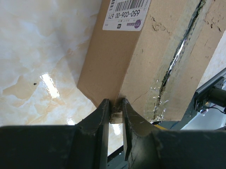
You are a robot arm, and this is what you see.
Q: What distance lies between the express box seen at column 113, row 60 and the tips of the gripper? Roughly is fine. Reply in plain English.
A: Straight-line range from the fingertips to the express box seen at column 113, row 60: 2 inches.
